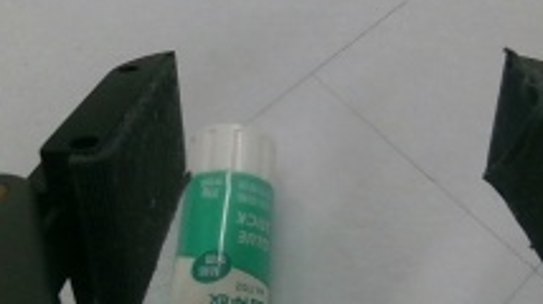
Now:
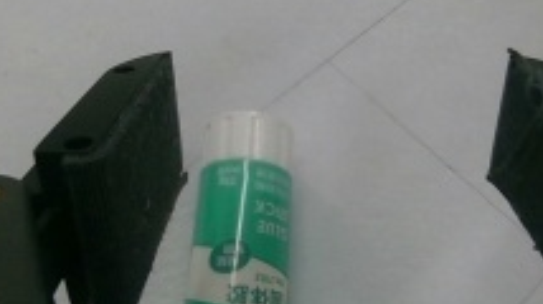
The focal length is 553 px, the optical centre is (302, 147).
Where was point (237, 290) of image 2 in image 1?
[218, 299]
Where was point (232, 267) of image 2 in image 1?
[213, 277]
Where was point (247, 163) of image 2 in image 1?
[229, 175]
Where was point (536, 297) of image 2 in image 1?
out of view
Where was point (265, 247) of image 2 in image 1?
[246, 257]
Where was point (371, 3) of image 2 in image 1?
[355, 18]
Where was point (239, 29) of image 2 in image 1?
[226, 43]
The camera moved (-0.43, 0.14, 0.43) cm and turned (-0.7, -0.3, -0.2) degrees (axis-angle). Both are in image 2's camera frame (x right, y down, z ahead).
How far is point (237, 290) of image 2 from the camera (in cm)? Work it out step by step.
In image 1: (218, 299)
Lens distortion: small
Without the rotation = (218, 299) rotated by (0.7, 0.3, 0.2) degrees = (221, 291)
Shift in x = 221 - 237 = -16 px
Pixels from centre = 221 - 302 = -81 px
Depth = (focal length * move right - pixels from centre * move ahead) / shift = (553 * (-0.43) - (-81) * 0.43) / (-16) = (-237.79 - (-34.83)) / (-16) = -202.96 / (-16) = 12.7 cm
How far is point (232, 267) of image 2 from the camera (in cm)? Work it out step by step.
In image 1: (213, 277)
Lens distortion: small
Without the rotation = (213, 277) rotated by (0.7, 0.3, 0.2) degrees = (216, 269)
Shift in x = 216 - 232 = -16 px
Pixels from centre = 216 - 302 = -86 px
Depth = (focal length * move right - pixels from centre * move ahead) / shift = (553 * (-0.43) - (-86) * 0.43) / (-16) = (-237.79 - (-36.98)) / (-16) = -200.81 / (-16) = 12.6 cm
